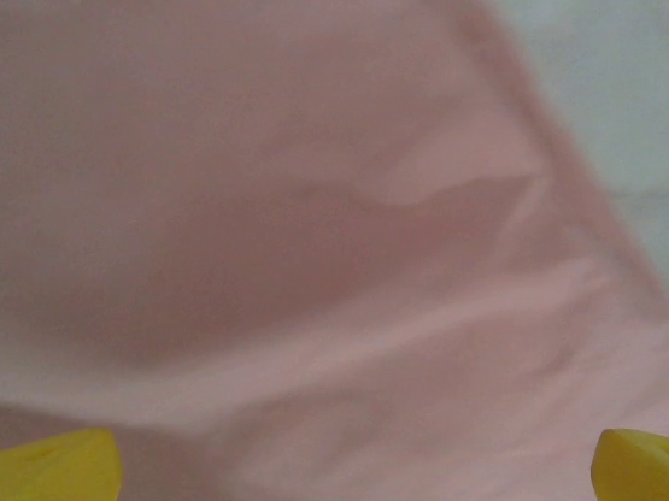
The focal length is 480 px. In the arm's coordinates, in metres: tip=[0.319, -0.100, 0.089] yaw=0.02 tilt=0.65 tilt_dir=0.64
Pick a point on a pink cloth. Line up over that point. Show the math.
Pink cloth: pixel (295, 241)
Spot straight below the gripper: (237, 367)
Gap right in the image ≈ 0.021 m
Gap up in the image ≈ 0.041 m
Image right, in the arm's axes = (cos(yaw), sin(yaw)) = (cos(0.02), sin(0.02)) = (1.000, 0.020)
Image up, in the arm's axes = (-sin(yaw), cos(yaw)) = (-0.020, 1.000)
Move = gap right * image right + gap up * image up = 0.021 * (1.000, 0.020) + 0.041 * (-0.020, 1.000) = (0.020, 0.041) m
New position = tip + move = (0.319, -0.100) + (0.020, 0.041) = (0.339, -0.059) m
Length of the move = sqrt(0.020^2 + 0.041^2) = 0.046 m
Lined up to begin with (within 0.02 m)? 0.046 >= 0.02, so no
